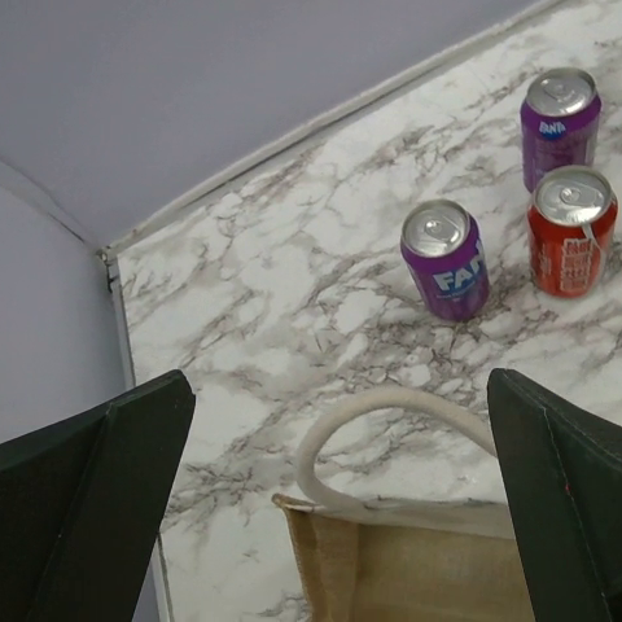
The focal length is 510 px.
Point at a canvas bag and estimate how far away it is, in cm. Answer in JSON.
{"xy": [389, 560], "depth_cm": 41.3}
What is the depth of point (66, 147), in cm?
57.8
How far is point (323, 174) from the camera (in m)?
0.619
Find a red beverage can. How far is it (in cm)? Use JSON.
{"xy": [573, 210], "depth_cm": 36.9}
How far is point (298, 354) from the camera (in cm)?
52.3
